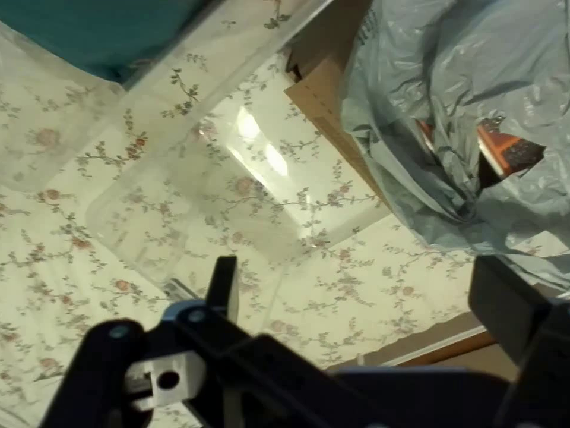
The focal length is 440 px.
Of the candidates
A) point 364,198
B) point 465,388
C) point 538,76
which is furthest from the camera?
point 364,198

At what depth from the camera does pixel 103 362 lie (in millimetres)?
94

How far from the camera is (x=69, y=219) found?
797mm

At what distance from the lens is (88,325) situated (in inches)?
38.32

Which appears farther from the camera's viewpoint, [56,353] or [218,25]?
[56,353]

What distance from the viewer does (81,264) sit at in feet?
2.837

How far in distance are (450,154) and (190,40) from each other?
0.372m

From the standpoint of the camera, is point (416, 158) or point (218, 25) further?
point (218, 25)

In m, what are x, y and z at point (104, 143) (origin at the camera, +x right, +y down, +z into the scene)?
(-0.290, -0.113, 0.694)

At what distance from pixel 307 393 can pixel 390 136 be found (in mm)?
375

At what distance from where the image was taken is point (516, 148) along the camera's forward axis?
428mm

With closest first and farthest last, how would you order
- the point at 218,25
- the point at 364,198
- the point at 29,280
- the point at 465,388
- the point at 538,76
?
the point at 465,388
the point at 538,76
the point at 218,25
the point at 364,198
the point at 29,280

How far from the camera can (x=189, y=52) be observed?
0.595 meters

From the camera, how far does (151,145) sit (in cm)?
69.0

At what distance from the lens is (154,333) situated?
11.4 centimetres

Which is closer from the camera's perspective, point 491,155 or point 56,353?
point 491,155

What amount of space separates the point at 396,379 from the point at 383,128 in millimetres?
366

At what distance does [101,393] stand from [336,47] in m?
0.446

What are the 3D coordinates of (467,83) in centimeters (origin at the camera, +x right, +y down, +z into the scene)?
(15.9, -11.4, 38.4)

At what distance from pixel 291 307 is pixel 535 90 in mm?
614

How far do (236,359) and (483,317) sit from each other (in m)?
0.101

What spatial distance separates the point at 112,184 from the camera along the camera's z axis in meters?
0.741

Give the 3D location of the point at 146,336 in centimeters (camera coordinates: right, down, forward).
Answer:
(-3.5, 3.1, 11.0)
